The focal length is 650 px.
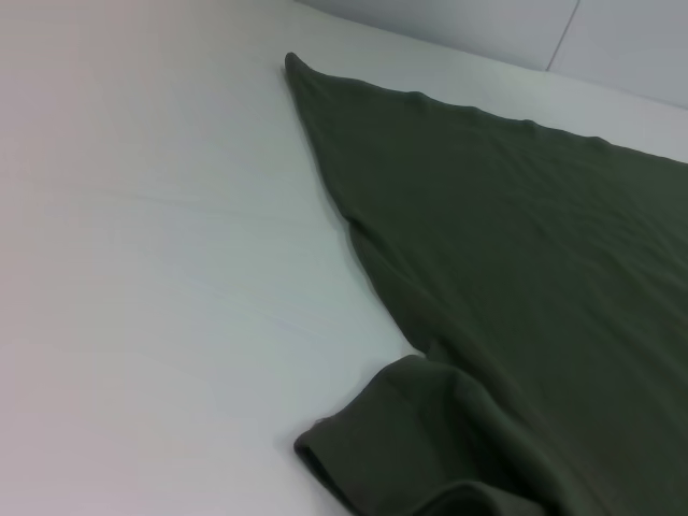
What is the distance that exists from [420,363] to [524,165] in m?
0.348

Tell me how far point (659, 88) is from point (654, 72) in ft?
0.109

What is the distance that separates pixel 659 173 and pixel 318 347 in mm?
557

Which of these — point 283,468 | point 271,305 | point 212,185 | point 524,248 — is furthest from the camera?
point 524,248

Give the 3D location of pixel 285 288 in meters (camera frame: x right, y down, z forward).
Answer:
(-0.025, 0.013, 0.318)

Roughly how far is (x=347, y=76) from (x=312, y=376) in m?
0.457

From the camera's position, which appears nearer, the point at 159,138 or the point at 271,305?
the point at 271,305

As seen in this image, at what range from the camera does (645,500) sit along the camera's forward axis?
255mm

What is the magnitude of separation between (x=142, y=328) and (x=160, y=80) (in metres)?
0.295

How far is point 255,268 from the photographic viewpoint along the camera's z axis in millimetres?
324

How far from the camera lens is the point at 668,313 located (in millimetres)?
419

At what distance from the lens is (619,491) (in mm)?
252

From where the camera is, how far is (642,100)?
1023 millimetres

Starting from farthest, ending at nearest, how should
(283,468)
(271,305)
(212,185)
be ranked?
1. (212,185)
2. (271,305)
3. (283,468)

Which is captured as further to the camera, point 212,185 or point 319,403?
point 212,185

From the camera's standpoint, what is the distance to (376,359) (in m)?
0.292

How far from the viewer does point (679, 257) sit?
0.513 m

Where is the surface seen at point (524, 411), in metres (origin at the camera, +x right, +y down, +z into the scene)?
(0.079, 0.063, 0.278)

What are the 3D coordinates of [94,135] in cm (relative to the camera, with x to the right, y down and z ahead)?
(-14.5, -7.6, 39.3)

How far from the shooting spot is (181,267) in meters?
0.307

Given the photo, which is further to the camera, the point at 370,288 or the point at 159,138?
the point at 159,138

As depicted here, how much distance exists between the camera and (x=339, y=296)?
32.5cm

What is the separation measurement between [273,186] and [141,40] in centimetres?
25.2
